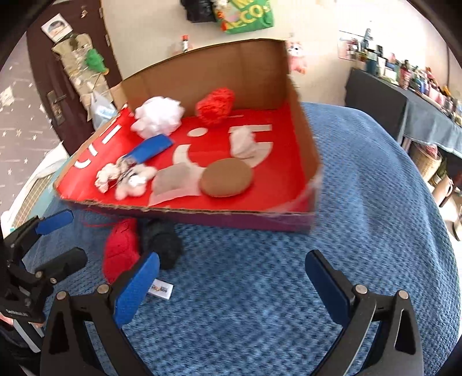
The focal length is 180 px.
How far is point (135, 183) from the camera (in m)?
0.185
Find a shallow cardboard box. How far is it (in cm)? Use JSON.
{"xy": [254, 68], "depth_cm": 23.7}
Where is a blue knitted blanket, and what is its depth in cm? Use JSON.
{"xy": [244, 310], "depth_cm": 10.5}
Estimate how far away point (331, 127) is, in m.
0.233
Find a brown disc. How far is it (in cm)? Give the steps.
Pixel: (227, 178)
Opposite edges: (200, 181), (252, 174)
Size in the image = sqrt((252 - 200)^2 + (181 - 174)^2) = 52 px
Actual size: about 5.6 cm
Distance = focal length * actual size / size in the image = 180 * 5.6 / 52 = 19.4 cm
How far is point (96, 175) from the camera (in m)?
0.240
